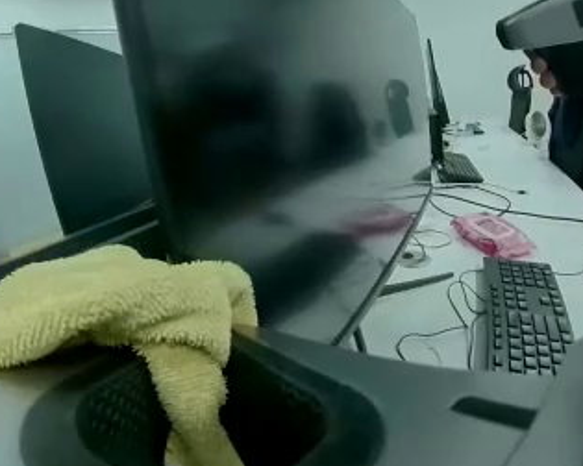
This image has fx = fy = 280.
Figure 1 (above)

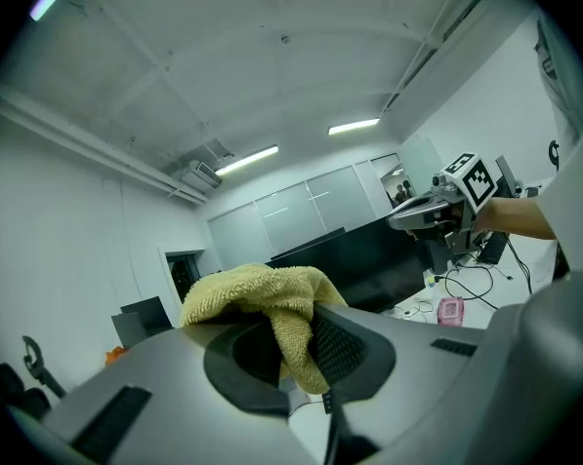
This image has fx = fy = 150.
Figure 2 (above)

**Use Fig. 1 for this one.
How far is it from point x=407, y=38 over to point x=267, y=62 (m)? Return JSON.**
{"value_m": 0.417}

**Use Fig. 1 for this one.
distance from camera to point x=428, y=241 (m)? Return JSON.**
{"value_m": 0.655}

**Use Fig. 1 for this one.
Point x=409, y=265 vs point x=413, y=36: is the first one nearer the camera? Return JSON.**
{"value": false}

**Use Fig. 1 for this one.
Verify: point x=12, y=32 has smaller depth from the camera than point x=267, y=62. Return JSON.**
{"value": false}

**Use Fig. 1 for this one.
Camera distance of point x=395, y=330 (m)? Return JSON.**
{"value_m": 0.436}

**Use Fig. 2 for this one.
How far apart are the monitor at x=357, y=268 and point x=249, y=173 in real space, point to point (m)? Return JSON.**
{"value_m": 3.214}

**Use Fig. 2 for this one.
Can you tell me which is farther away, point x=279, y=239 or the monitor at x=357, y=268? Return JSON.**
{"value": "point x=279, y=239"}

